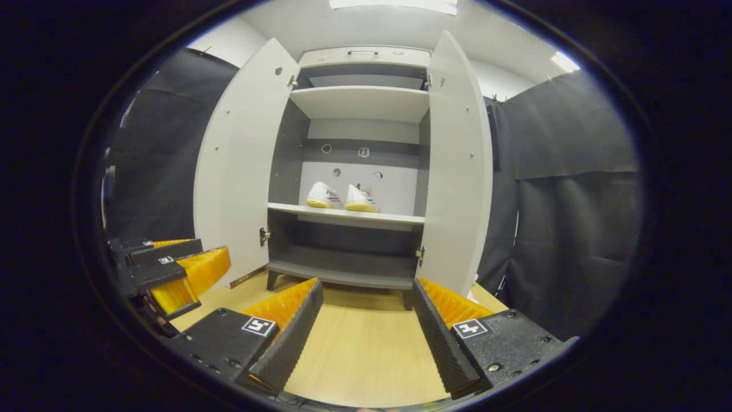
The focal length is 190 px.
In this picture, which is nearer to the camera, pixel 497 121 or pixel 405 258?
pixel 405 258

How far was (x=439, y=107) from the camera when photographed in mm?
378

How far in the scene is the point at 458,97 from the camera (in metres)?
0.256

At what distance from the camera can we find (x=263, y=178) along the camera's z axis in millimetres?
471

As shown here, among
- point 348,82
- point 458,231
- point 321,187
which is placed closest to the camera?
point 458,231

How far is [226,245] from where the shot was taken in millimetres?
330

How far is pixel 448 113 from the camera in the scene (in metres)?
0.325

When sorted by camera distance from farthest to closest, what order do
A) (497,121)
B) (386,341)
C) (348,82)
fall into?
(497,121), (348,82), (386,341)

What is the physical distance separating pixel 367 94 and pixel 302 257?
26.40 inches

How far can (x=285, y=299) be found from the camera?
0.338 ft

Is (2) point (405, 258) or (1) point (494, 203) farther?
(1) point (494, 203)

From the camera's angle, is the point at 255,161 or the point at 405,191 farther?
the point at 405,191

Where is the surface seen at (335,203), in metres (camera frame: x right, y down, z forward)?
(-0.093, -0.021, 0.527)

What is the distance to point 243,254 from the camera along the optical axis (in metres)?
0.389

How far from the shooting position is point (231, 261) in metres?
0.344

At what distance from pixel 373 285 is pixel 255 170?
476 millimetres

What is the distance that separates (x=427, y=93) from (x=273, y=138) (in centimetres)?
51.8

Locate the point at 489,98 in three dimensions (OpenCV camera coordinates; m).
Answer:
(0.963, -1.006, 0.930)

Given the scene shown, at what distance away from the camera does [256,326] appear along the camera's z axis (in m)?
0.060

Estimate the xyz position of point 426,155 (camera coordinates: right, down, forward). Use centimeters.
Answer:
(20.4, -21.6, 58.7)

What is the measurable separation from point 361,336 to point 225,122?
0.658 metres

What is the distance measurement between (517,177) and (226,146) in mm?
1421

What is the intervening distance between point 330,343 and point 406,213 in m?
0.594
